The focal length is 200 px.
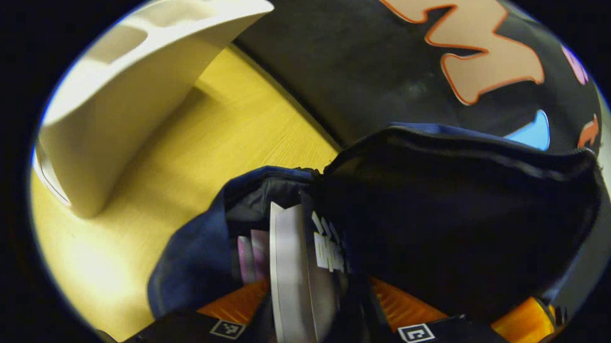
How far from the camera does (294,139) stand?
378 mm

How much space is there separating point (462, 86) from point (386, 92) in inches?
6.79

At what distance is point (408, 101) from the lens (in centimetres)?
35.4

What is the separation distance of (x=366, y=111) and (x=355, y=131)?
62mm

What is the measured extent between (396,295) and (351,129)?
414mm

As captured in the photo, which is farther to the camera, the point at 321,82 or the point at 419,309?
the point at 321,82

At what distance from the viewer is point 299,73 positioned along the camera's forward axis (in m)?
0.391

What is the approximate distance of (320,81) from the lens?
38.9 cm

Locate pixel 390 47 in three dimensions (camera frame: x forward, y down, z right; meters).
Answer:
(0.281, -0.267, 0.145)

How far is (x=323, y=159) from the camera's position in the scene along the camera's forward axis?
16.84 inches

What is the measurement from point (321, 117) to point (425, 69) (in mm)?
265

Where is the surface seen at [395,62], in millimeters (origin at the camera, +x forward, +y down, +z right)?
(302, -243, 159)

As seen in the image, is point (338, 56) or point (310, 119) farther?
point (310, 119)

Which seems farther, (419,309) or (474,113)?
(474,113)

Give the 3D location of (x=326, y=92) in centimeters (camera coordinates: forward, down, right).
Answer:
(40.3, -19.4, 4.1)

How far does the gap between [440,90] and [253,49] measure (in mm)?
420

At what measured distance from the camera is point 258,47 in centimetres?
36.7

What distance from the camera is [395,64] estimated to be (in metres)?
0.306

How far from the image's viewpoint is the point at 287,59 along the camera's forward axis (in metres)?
0.372

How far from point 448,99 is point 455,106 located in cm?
3.0

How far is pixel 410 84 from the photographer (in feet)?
1.063
